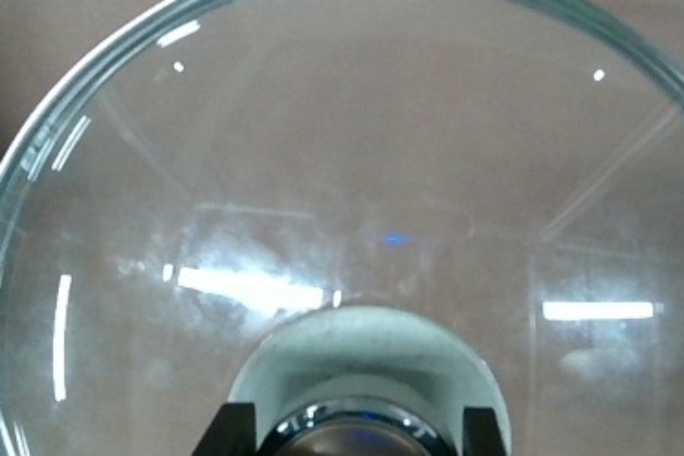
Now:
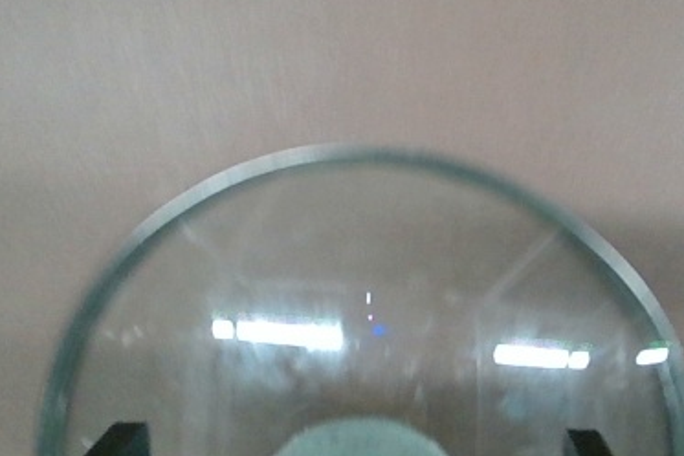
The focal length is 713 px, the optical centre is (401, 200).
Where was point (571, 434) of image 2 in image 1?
on the gripper
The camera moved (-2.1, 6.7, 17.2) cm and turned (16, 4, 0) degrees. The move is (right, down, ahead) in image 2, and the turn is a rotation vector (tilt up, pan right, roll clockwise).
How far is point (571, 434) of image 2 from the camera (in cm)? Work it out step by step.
In image 1: it moves with the camera, so can't triangulate
Depth by eye ≈ 14.7 cm
